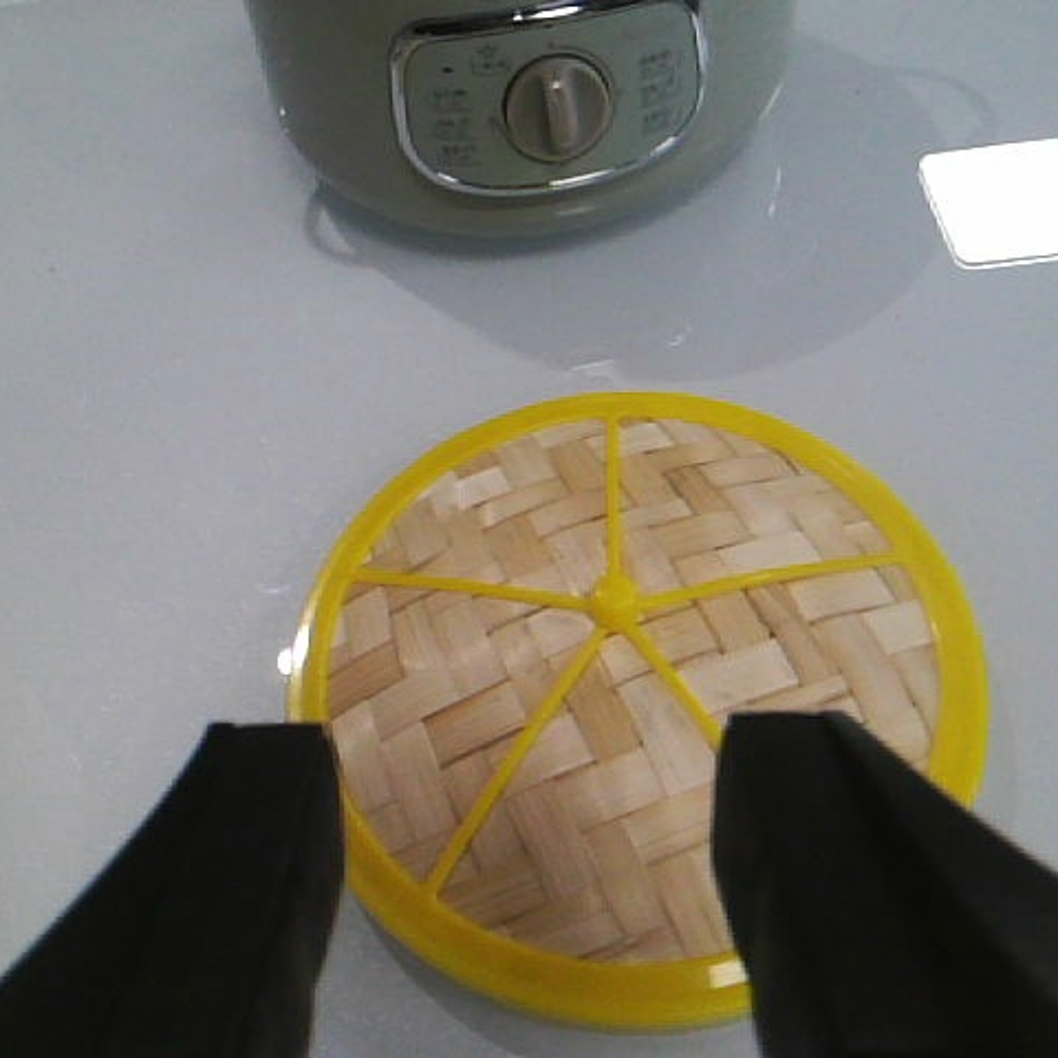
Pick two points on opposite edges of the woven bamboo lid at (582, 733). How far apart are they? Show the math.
True size: about 21.8 cm
Opposite edges: (381, 921), (863, 471)
Apparent size = sqrt((863 - 381)^2 + (921 - 471)^2) = 659 px
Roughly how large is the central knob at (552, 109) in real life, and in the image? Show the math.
True size: about 4.1 cm
Opposite edges: (505, 121), (609, 95)
Apparent size = sqrt((609 - 505)^2 + (121 - 95)^2) = 107 px
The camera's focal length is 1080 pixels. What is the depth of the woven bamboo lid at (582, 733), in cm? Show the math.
Distance = focal length * true size / apparent size = 1080 * 21.8 / 659 = 35.7 cm
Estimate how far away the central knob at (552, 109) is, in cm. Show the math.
Distance = focal length * true size / apparent size = 1080 * 4.1 / 107 = 41.4 cm
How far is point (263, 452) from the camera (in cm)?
44.4
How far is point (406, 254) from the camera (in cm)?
50.4
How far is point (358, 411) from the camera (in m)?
0.45
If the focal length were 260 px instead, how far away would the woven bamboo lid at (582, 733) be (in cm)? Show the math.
Distance = focal length * true size / apparent size = 260 * 21.8 / 659 = 8.6 cm
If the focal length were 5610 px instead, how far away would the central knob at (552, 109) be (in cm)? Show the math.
Distance = focal length * true size / apparent size = 5610 * 4.1 / 107 = 215.0 cm
